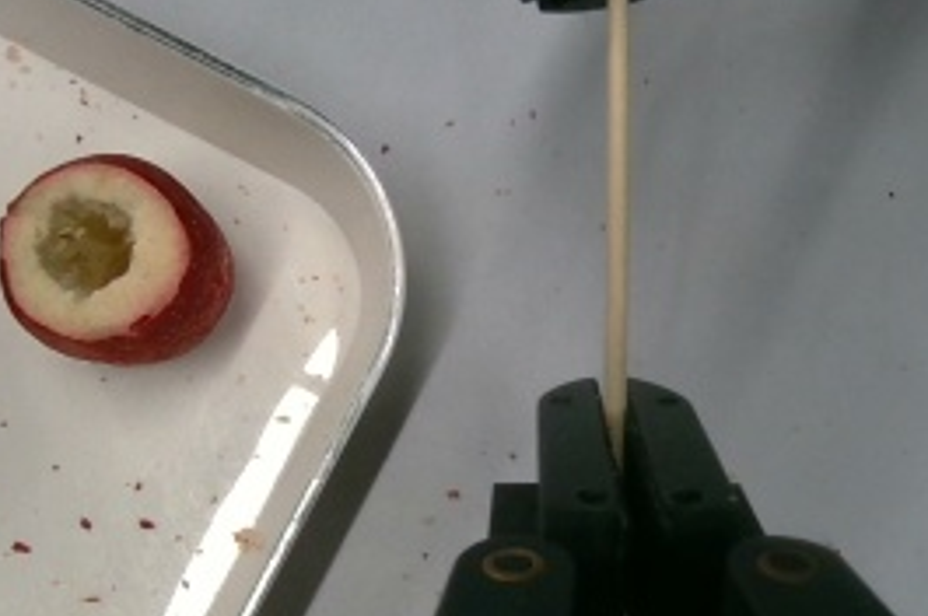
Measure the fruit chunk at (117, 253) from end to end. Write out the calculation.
Actual size ≈ 2.9 cm
Opposite edges: (117, 155), (117, 362)
Size in the image = 362 - 155 = 207 px
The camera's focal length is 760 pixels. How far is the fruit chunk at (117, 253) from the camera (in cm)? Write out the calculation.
Depth = focal length * actual size / size in the image = 760 * 2.9 / 207 = 10.6 cm
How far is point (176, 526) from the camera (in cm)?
12.2
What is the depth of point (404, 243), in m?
0.13
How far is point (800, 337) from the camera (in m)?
0.13
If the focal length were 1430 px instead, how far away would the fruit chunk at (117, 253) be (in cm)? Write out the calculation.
Depth = focal length * actual size / size in the image = 1430 * 2.9 / 207 = 20.0 cm
